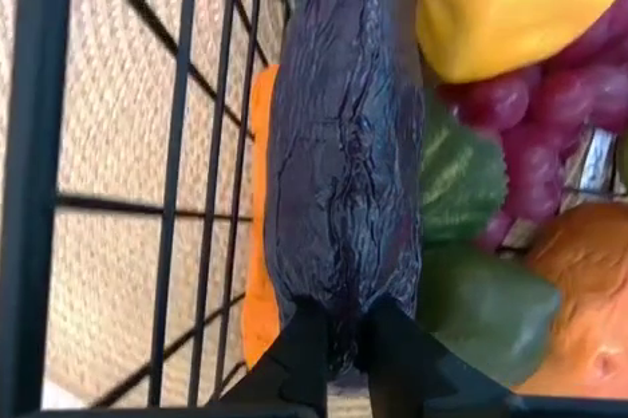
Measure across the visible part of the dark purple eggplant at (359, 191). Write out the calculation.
Real size ~ 3.6 cm
Endpoints: (267, 190), (417, 192)
Size in the image = sqrt((417 - 267)**2 + (192 - 190)**2) = 150 px
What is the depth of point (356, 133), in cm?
9.4
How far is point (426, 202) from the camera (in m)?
0.129
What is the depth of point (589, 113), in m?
0.134
